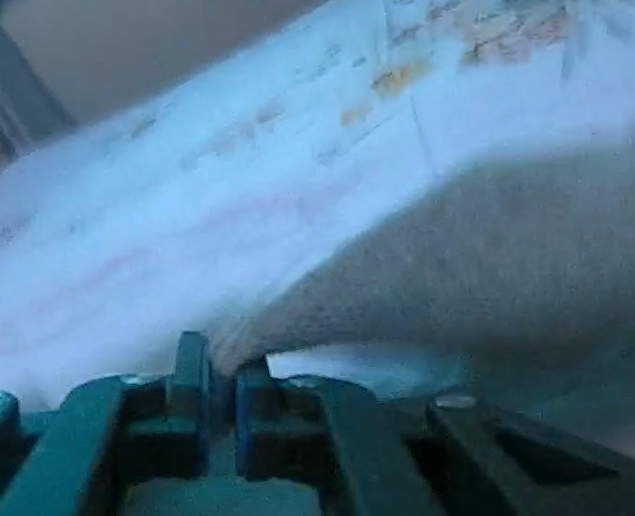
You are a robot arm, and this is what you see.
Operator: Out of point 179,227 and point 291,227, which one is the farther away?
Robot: Point 179,227, I'd say.
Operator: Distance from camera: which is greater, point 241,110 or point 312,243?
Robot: Probably point 241,110.
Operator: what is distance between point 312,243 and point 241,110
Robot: About 450 millimeters.
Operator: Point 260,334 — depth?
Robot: That's 132 millimeters.
